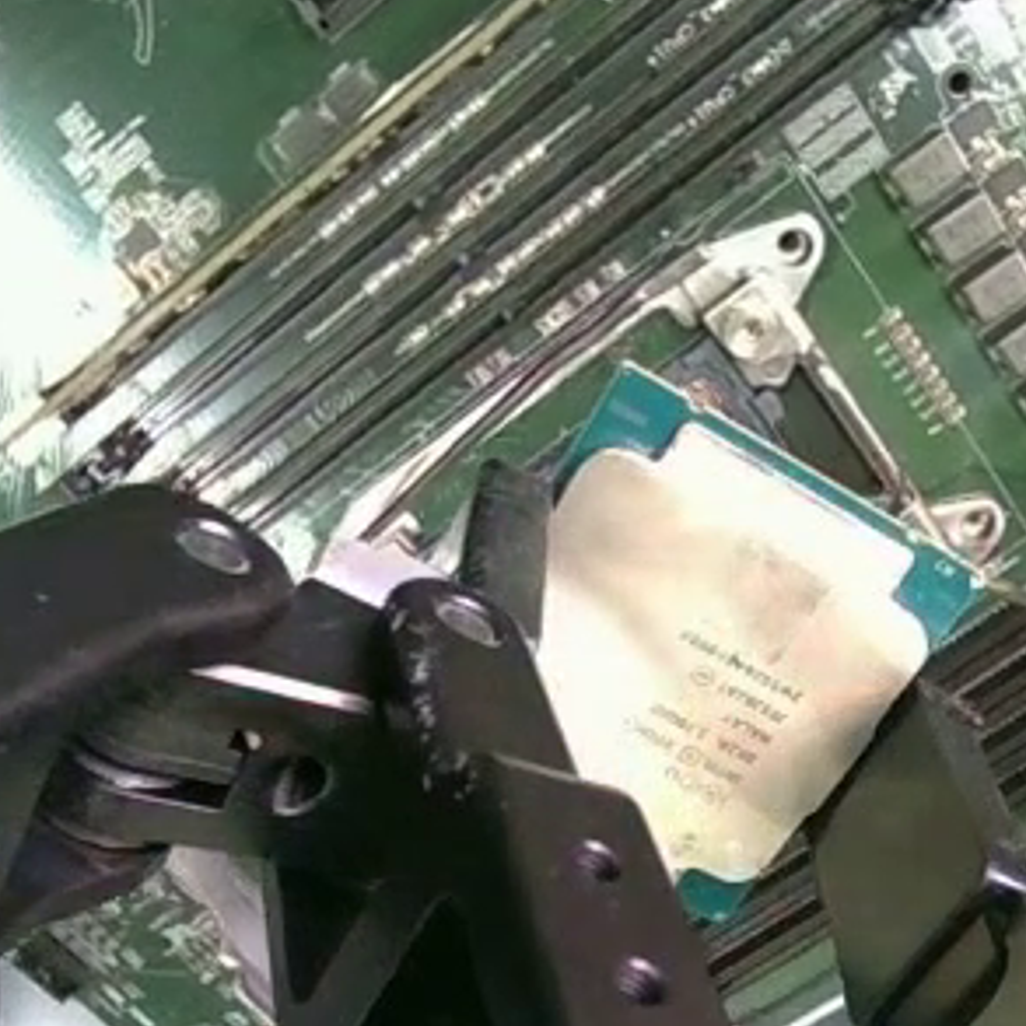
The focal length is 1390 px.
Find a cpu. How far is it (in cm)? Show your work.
Pixel: (768, 590)
Opposite edges: (548, 519), (852, 755)
Span in the image = sqrt((852 - 548)^2 + (755 - 519)^2) = 385 px
Real span: about 4.2 cm
Depth = focal length * real span / span in the image = 1390 * 4.2 / 385 = 15.2 cm
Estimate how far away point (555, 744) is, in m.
0.103
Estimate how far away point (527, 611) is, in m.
0.121
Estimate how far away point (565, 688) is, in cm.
14.6
